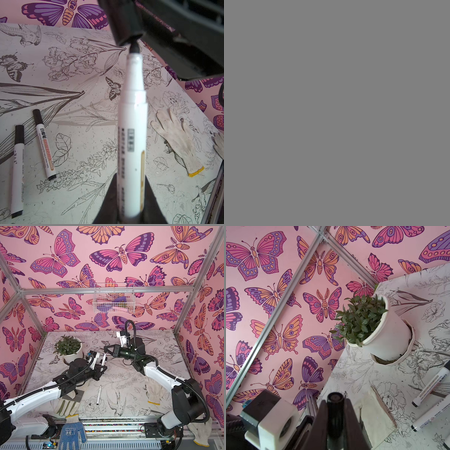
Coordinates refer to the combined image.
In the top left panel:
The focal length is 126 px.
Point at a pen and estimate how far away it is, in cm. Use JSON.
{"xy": [132, 125], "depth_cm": 5.4}
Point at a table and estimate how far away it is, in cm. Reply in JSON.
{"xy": [73, 116], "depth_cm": 30.5}
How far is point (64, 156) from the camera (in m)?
0.255
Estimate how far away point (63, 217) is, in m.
0.209
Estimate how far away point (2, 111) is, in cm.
24.7
